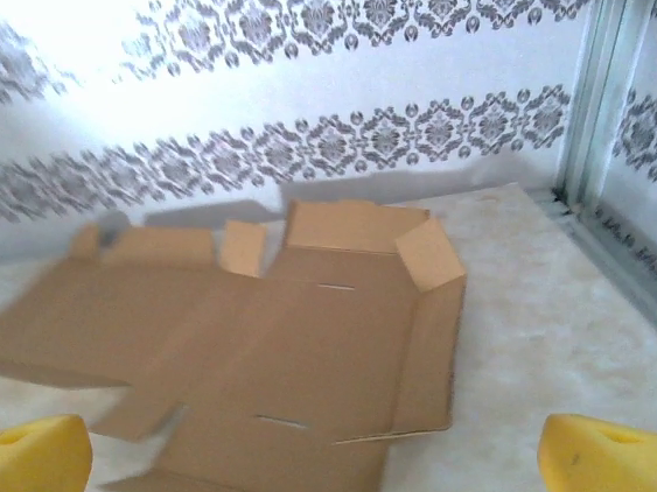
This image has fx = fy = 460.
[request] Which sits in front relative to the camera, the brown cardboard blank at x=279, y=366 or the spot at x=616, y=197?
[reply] The brown cardboard blank at x=279, y=366 is closer.
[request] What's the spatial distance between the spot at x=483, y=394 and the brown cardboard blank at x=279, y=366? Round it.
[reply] Approximately 0.15 metres.
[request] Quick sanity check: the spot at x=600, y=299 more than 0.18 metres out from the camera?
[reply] Yes
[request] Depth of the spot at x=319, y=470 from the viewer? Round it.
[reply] It's 0.28 metres away.
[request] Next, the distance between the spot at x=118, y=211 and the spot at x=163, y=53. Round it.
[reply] Roughly 0.19 metres in a straight line.
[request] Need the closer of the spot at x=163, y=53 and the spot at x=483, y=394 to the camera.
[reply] Looks like the spot at x=483, y=394.
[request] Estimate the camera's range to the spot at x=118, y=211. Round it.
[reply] It's about 0.54 metres away.
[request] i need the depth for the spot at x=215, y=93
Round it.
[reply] It's 0.47 metres away.
